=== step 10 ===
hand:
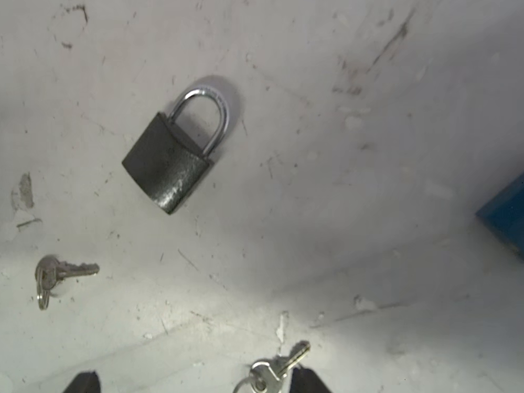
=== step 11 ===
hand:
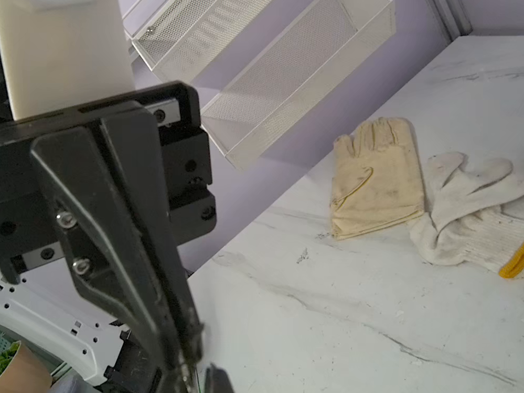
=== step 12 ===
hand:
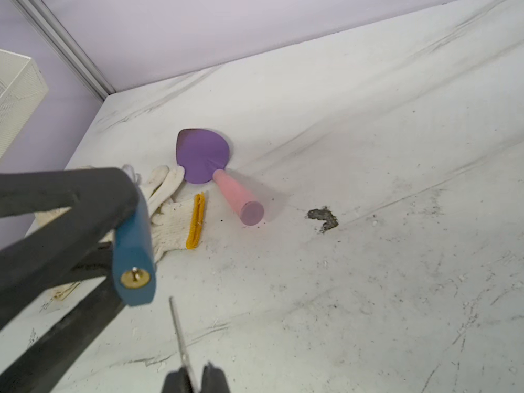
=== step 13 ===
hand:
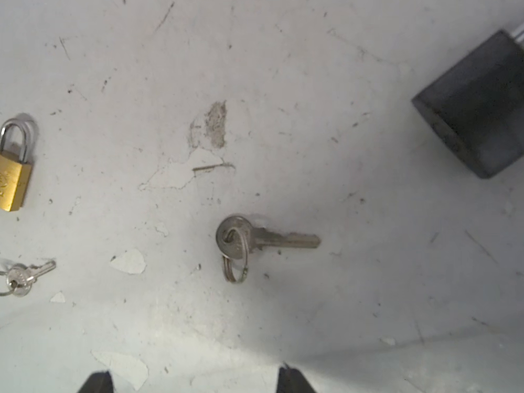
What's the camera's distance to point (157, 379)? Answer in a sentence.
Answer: I'd say 15.5 centimeters.
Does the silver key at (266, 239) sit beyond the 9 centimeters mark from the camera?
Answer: yes
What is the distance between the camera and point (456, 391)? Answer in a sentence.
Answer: It's roughly 13.6 centimeters from the lens.
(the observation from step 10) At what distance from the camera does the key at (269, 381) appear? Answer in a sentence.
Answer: It's roughly 15.5 centimeters from the lens.
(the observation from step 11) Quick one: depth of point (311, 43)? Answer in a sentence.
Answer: It's roughly 66.3 centimeters from the lens.
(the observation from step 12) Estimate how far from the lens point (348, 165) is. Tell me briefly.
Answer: 38.0 centimeters or so.
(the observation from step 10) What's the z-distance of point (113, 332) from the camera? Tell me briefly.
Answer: About 16.8 centimeters.
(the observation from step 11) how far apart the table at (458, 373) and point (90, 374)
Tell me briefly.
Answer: Close to 40.0 centimeters.
